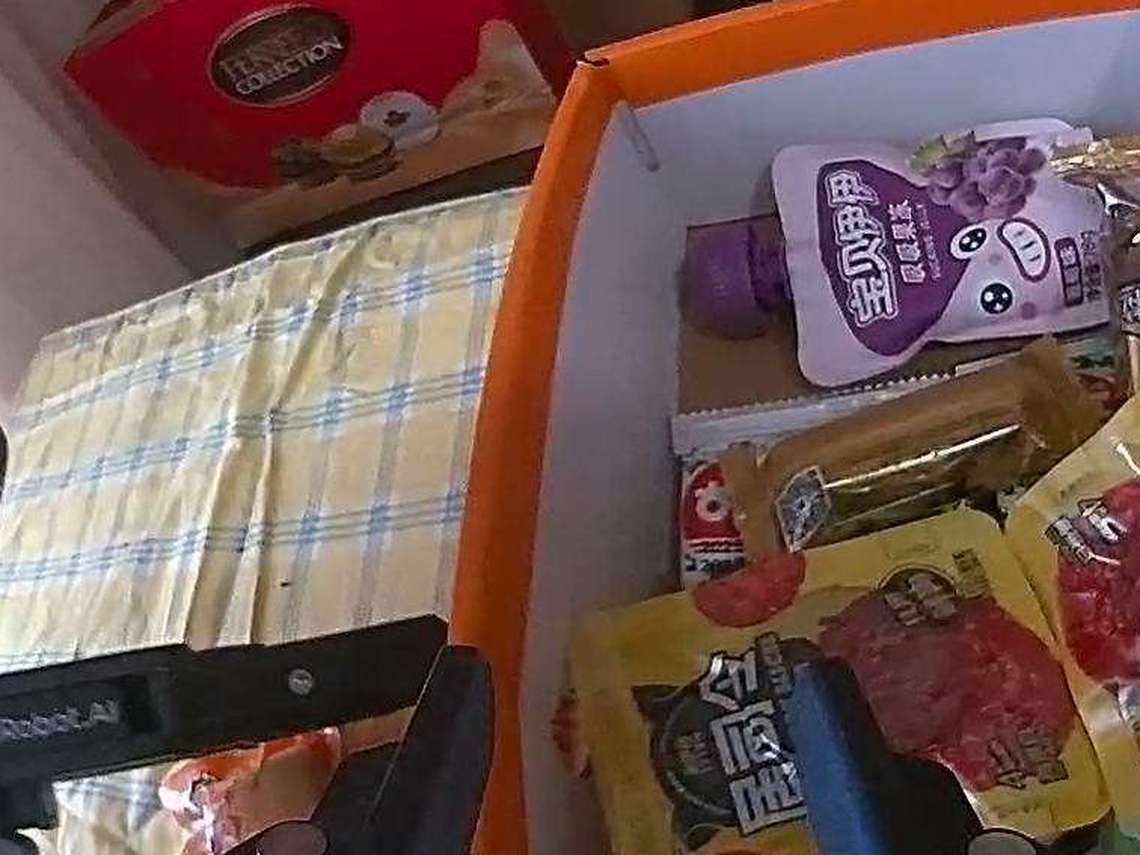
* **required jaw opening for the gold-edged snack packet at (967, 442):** 3 cm
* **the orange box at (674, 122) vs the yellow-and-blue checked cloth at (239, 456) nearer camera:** the orange box
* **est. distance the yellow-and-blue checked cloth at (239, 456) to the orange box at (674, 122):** 20 cm
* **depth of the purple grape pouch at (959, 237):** 24 cm
